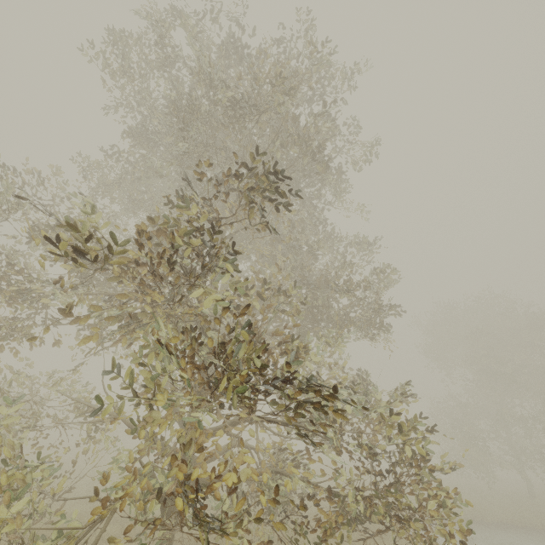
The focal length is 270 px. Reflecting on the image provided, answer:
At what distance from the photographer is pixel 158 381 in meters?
3.00

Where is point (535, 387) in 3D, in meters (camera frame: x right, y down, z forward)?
(21.90, 9.62, 22.72)

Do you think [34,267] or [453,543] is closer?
[453,543]

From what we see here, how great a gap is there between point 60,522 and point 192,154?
7071 mm

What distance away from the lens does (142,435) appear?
2775 mm

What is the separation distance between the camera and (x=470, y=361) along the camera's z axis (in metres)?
23.5

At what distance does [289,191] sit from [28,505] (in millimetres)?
5470

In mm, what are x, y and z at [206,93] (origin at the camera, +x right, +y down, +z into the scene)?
(-1540, -4183, 6359)

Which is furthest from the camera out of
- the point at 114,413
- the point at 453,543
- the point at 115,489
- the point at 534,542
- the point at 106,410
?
the point at 534,542

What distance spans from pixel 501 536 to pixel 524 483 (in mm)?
29326

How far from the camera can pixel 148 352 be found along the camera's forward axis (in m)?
3.70

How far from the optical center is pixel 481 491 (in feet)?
75.5

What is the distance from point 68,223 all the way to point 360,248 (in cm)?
937

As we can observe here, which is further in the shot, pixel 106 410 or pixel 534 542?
pixel 534 542

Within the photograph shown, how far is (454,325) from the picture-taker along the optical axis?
28.8 m

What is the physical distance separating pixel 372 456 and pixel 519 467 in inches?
1069

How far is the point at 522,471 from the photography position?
2100 cm

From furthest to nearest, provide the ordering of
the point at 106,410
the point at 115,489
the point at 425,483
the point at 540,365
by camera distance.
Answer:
the point at 540,365 > the point at 425,483 > the point at 115,489 > the point at 106,410

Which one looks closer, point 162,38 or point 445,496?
point 445,496

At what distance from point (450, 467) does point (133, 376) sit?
6.00m

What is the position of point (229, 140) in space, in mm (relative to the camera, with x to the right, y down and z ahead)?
(-1478, -4552, 9367)

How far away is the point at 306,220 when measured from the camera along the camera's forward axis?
30.2ft

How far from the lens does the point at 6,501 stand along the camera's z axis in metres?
2.46
